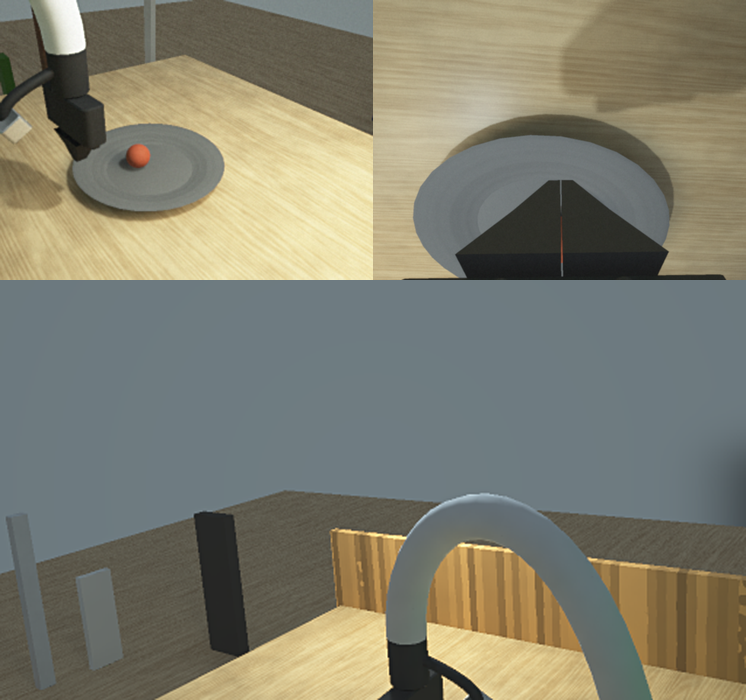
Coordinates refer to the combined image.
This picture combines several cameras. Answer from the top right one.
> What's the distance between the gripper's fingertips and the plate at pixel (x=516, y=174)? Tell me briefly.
The plate at pixel (x=516, y=174) lies roughly 0.078 m from the fingertips.
